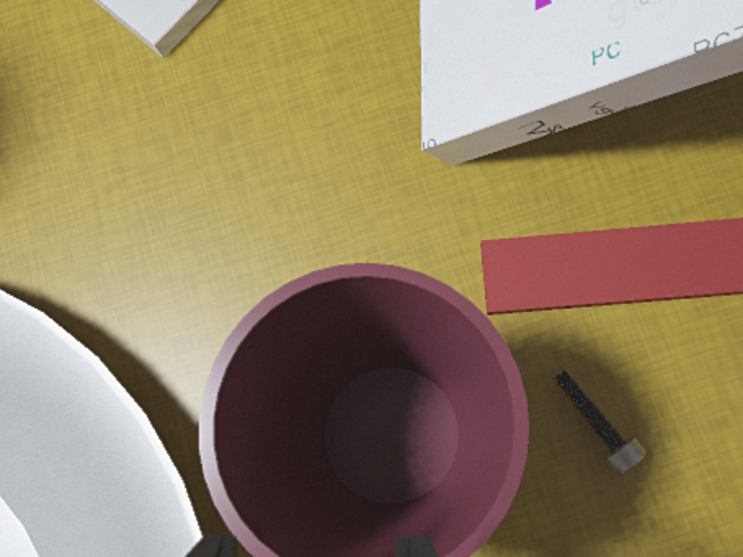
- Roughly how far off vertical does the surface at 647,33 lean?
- approximately 53 deg
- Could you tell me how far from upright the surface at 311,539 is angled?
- approximately 7 deg
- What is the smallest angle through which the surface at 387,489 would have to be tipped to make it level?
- approximately 0 deg
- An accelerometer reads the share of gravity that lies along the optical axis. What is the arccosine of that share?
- approximately 15 deg
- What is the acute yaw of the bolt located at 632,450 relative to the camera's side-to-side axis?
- approximately 53 deg
